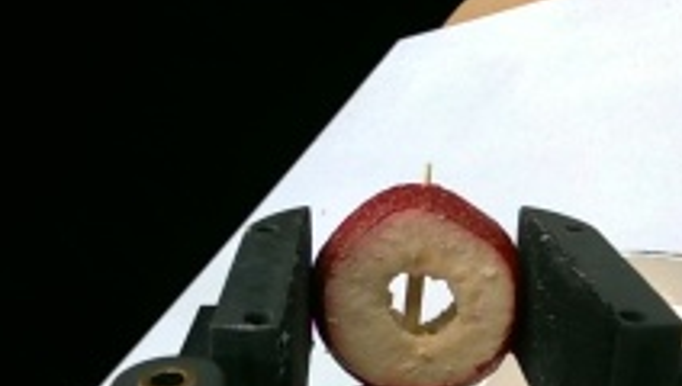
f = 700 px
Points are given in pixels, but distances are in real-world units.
straight-line distance the spot at pixel (x=223, y=368) to the spot at pixel (x=497, y=258) = 3.5 centimetres
Distance (the spot at pixel (x=590, y=265), the spot at pixel (x=230, y=313)) = 4.2 centimetres
true distance the spot at pixel (x=609, y=297) to the spot at pixel (x=268, y=294) = 3.7 centimetres
the spot at pixel (x=230, y=313) distance from viewpoint = 7.4 centimetres
camera depth of the spot at pixel (x=609, y=59) = 36.7 centimetres
the spot at pixel (x=497, y=258) distance from viewpoint = 8.3 centimetres
